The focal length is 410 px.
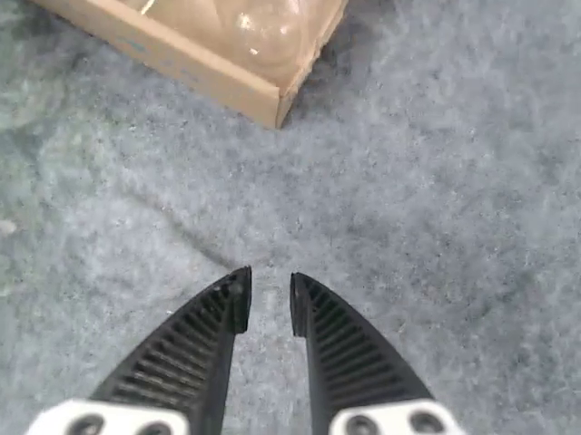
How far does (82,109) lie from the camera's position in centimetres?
18.8

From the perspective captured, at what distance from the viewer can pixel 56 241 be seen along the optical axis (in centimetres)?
18.9

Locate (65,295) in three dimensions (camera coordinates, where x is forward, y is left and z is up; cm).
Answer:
(19.0, 10.8, -3.6)

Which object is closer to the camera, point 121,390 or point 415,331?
point 121,390

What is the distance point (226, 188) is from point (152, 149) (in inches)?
1.50

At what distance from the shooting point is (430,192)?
0.637ft

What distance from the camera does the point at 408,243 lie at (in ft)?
0.64

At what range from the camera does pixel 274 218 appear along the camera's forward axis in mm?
192

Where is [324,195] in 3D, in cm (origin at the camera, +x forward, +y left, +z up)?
(19.2, -1.2, 1.1)

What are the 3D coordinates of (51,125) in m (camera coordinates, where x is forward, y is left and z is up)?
(0.188, 0.113, 0.043)

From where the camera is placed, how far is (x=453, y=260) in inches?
7.68

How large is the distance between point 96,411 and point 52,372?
0.474 feet

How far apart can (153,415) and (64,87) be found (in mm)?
169

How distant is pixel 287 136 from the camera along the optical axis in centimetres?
19.1

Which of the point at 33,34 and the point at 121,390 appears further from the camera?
the point at 33,34

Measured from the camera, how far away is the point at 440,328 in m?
0.20

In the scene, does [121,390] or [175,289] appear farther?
[175,289]

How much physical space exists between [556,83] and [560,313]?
11.0 centimetres

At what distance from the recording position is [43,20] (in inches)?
7.38

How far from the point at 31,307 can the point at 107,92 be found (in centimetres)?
10.5

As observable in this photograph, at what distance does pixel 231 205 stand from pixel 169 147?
0.128 ft
